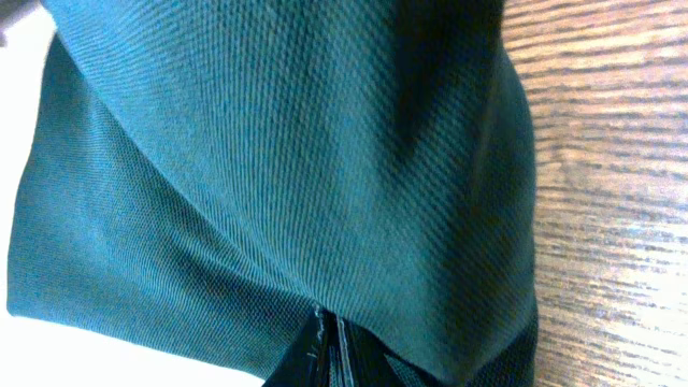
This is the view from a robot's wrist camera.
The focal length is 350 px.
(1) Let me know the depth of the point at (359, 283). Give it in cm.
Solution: approx. 7.6 cm
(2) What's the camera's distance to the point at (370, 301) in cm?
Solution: approx. 7.6 cm
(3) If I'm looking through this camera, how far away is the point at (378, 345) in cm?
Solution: approx. 7.4 cm
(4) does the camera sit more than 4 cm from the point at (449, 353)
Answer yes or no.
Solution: yes
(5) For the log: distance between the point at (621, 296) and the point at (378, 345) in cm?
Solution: approx. 5.4 cm
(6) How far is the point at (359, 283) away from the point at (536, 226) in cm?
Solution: approx. 4.5 cm
